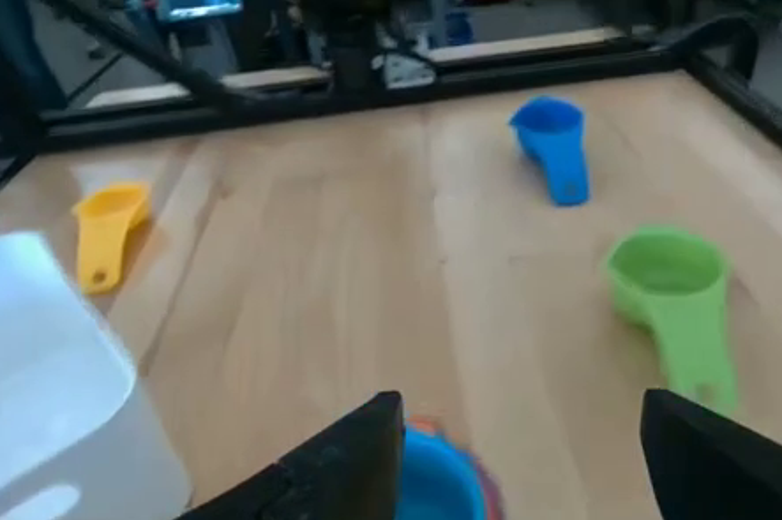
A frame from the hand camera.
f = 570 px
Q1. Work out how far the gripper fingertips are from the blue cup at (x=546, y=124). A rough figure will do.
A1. approx. 44 cm

